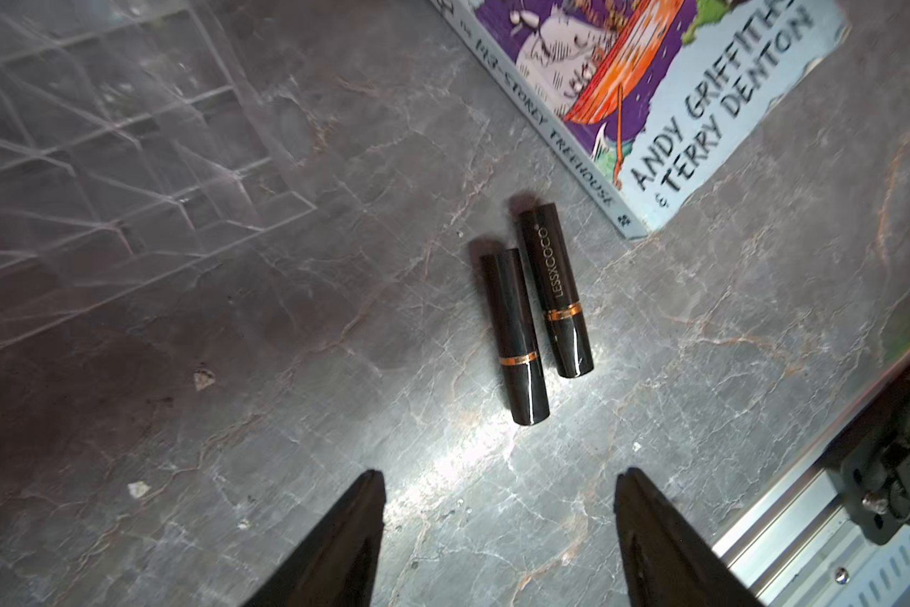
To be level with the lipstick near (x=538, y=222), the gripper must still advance 10.3 cm.
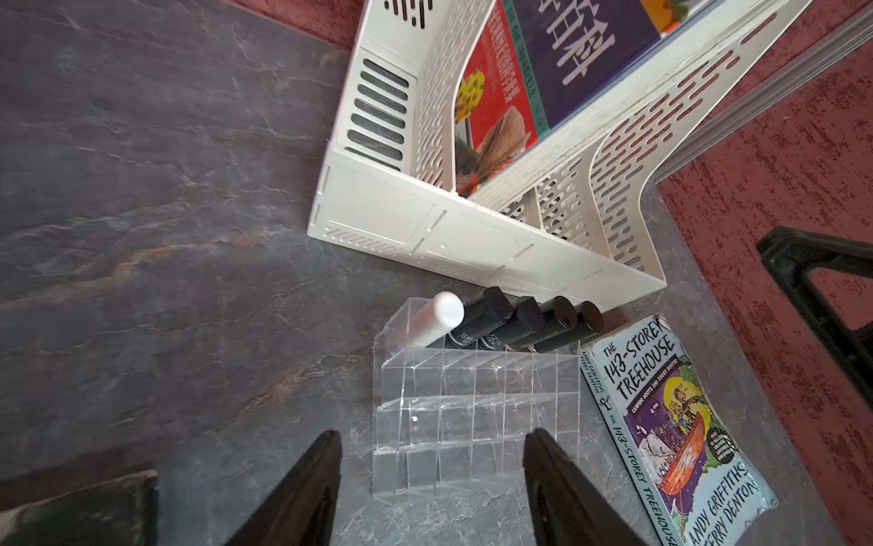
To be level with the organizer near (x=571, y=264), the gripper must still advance 17.8 cm.
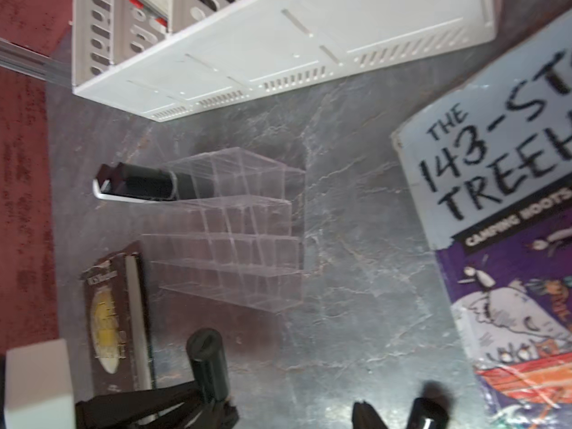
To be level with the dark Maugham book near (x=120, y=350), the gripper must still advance 22.9 cm.
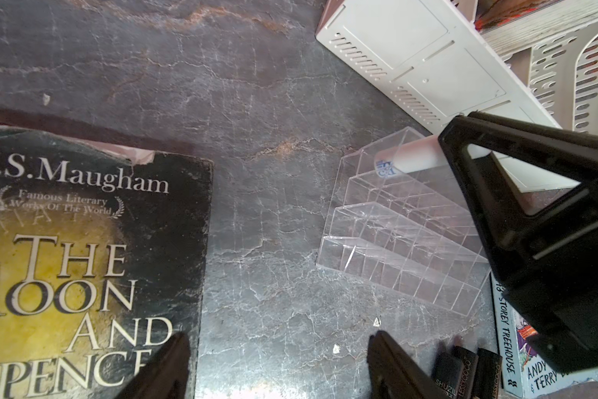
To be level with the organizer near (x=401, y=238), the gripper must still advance 14.9 cm.
